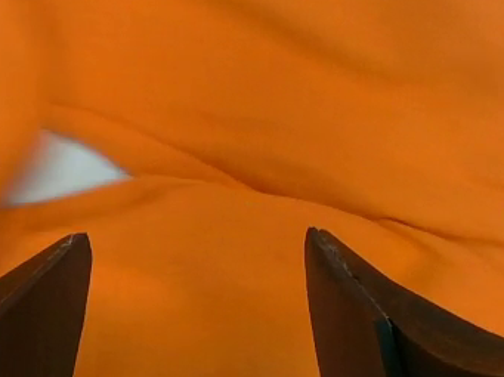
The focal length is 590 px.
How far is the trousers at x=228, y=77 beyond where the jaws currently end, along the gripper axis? 0.12 m
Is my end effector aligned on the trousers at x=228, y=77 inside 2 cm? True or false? False
